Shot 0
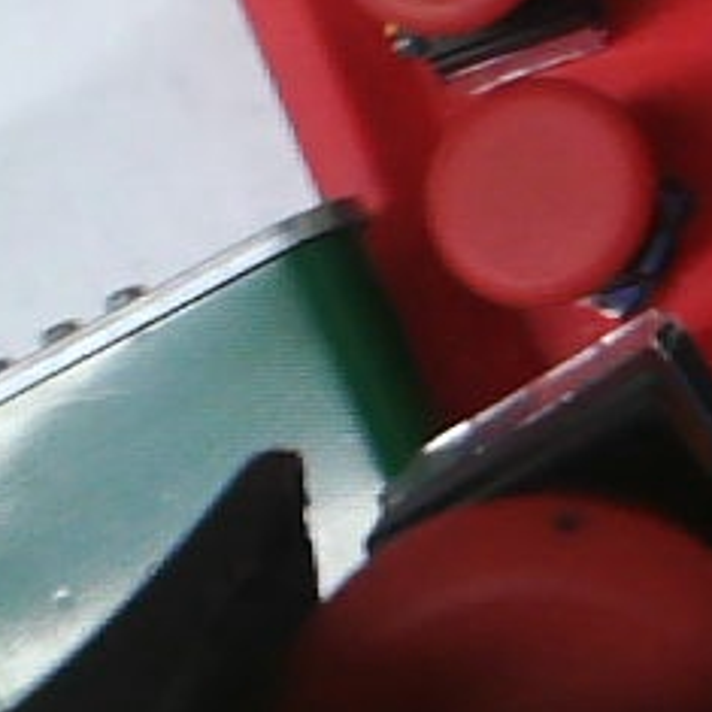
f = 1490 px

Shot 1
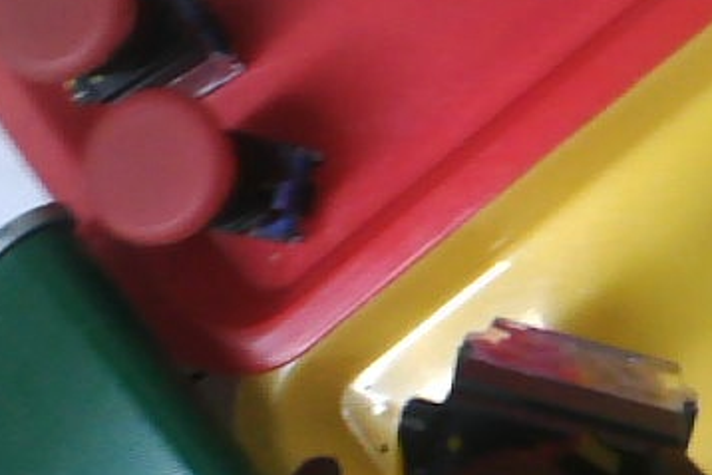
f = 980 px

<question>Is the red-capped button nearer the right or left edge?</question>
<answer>left</answer>
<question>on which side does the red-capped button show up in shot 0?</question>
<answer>right</answer>
